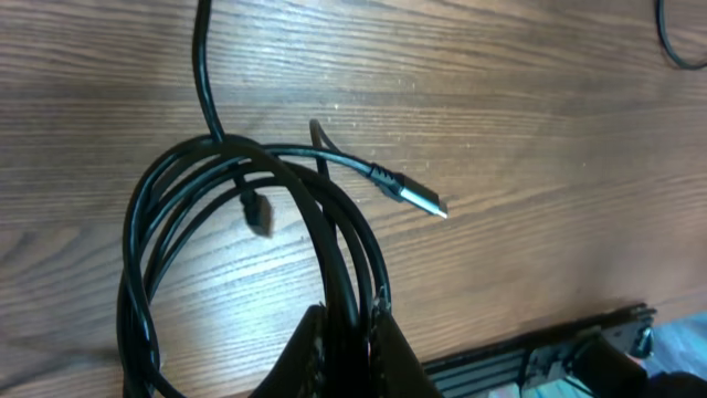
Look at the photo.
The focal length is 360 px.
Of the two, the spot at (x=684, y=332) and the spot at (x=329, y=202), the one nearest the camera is the spot at (x=329, y=202).
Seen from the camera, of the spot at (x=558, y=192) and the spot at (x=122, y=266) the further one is the spot at (x=558, y=192).
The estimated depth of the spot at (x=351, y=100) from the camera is 0.268 meters.
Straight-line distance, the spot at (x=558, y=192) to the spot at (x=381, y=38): 0.258 meters.
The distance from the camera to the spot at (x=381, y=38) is 0.259 meters.
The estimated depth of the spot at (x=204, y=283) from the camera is 0.281 meters.
